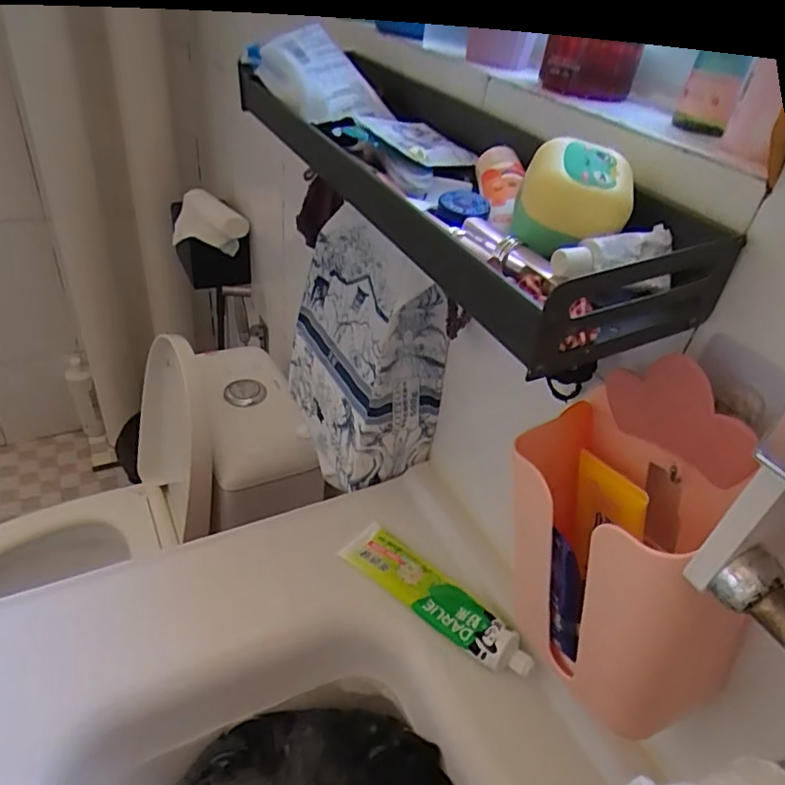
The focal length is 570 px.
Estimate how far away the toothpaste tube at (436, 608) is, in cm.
54.7
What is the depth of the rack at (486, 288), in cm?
42.1
